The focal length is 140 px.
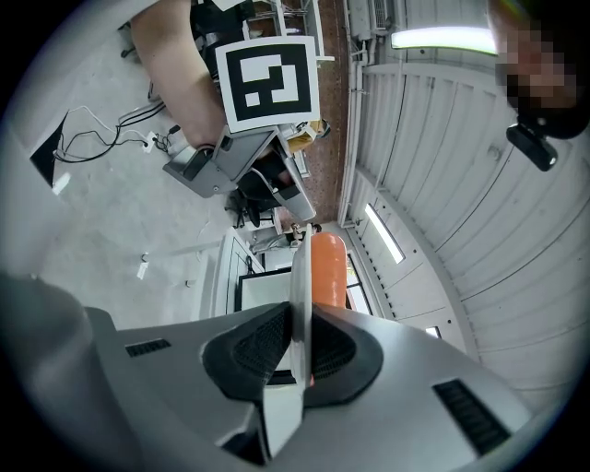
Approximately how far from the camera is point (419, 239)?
60.40 inches

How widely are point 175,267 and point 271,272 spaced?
105.0 centimetres

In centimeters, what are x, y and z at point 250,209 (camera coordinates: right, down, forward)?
(-77.3, -42.1, 227.7)

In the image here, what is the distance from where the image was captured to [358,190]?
10.427 feet

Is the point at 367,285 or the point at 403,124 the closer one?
the point at 403,124

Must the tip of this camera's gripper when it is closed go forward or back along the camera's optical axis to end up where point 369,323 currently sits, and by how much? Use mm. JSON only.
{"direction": "back", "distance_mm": 38}

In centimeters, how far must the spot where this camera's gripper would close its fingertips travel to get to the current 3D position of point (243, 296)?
54.9

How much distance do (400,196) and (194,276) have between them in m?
2.980

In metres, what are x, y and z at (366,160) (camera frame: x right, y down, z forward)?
(1.478, -1.549, 2.548)

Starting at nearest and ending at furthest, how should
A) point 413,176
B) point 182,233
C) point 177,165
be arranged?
point 177,165, point 182,233, point 413,176

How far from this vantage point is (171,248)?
3.309 ft

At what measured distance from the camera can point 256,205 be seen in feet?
8.422

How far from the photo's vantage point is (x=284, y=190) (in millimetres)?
142

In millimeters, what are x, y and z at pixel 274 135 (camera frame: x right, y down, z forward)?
(-16, -73, 89)

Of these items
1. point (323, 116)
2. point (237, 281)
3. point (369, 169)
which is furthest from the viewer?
point (369, 169)

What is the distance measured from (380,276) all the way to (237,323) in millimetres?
3642

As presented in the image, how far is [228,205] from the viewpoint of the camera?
7.727 ft

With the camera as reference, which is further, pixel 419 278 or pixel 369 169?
pixel 369 169

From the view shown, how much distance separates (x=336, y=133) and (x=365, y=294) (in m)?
3.768

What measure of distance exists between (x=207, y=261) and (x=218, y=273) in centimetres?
25.1

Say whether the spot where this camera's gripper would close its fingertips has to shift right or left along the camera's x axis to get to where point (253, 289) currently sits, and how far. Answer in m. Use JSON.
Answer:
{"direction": "left", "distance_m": 0.187}

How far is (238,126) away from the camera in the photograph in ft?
0.258

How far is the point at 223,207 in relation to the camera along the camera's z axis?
2.167 m

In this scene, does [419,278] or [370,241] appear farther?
[370,241]

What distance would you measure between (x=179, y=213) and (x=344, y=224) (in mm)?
3901

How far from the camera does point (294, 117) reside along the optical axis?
3.22 inches

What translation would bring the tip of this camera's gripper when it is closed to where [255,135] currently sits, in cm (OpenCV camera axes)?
(-2.2, -12.6, -1.9)
